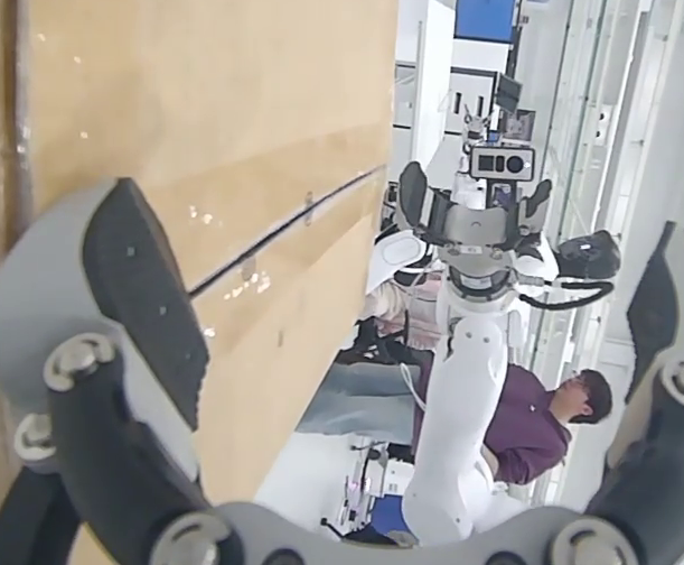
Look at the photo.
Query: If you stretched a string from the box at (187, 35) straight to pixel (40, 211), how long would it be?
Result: 5.4 cm
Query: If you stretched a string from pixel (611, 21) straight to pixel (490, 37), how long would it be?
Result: 139.3 cm
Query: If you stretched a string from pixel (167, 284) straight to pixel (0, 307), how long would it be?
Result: 2.8 cm
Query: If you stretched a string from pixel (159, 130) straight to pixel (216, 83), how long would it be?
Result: 2.6 cm
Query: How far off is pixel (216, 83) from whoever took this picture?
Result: 14.1 cm
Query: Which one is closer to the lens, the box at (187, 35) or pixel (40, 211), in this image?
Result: pixel (40, 211)
